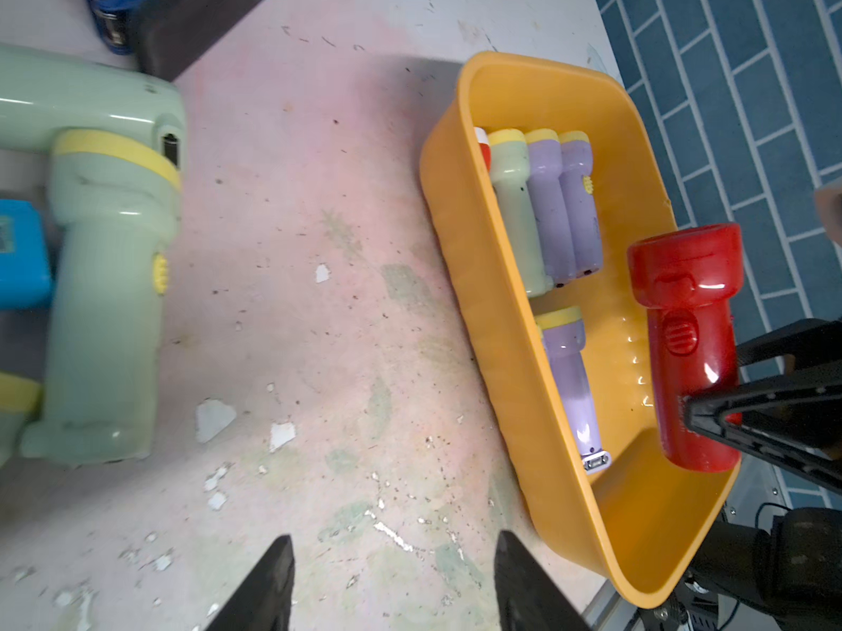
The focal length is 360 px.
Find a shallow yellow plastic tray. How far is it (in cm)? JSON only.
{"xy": [627, 521], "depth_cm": 29.1}
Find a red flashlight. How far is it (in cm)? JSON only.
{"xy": [688, 264], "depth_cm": 18.2}
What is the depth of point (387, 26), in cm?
28.9
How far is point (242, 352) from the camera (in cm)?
19.4
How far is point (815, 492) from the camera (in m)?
0.517
